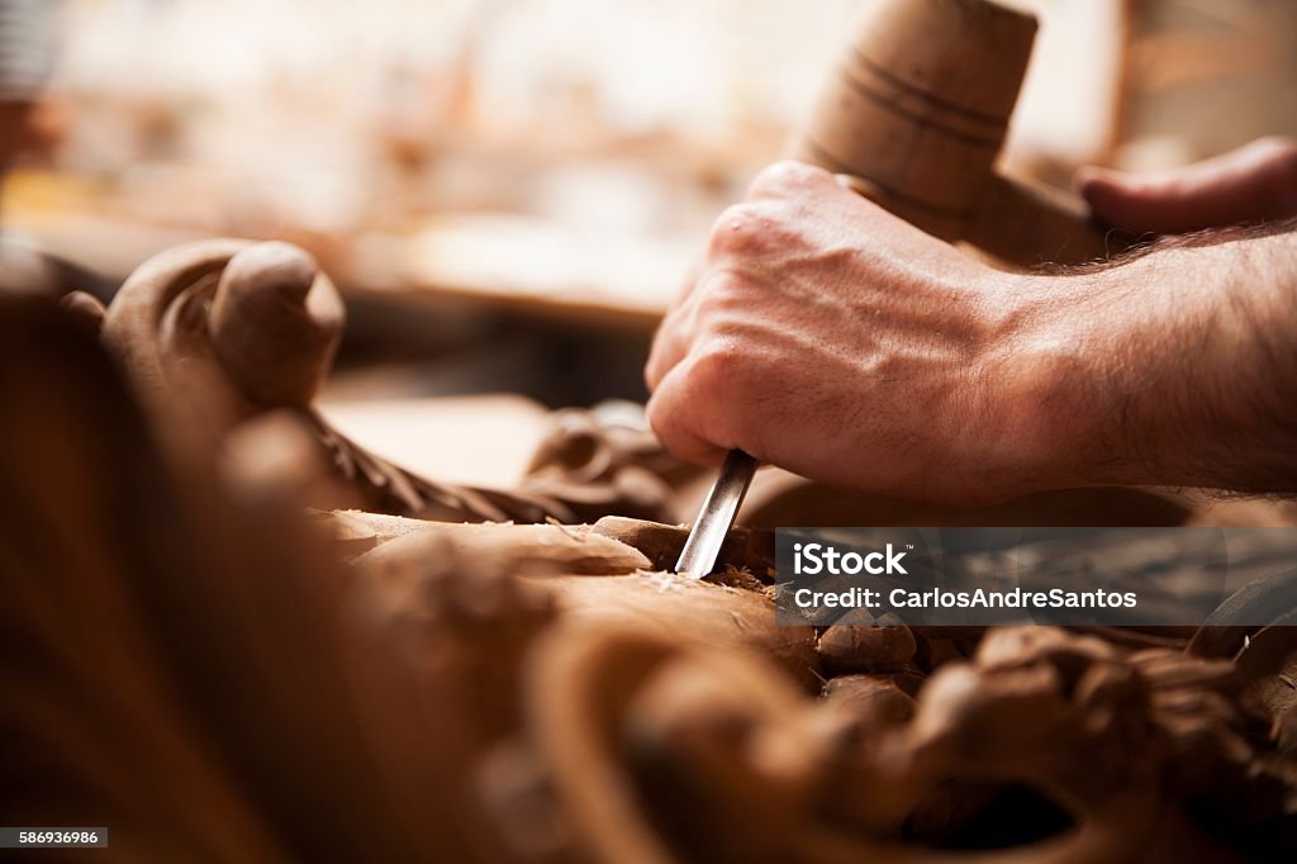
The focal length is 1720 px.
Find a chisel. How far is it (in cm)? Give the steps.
Location: (716, 516)
Opposite edges: (689, 575), (745, 452)
Size in pixels = sqrt((745 - 689)^2 + (575 - 452)^2) = 135 px
Actual size: about 4.2 cm
Depth = focal length * actual size / size in pixels = 1720 * 4.2 / 135 = 53.5 cm
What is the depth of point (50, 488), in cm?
36.8
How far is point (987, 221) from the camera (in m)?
0.669
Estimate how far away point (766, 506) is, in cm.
60.1
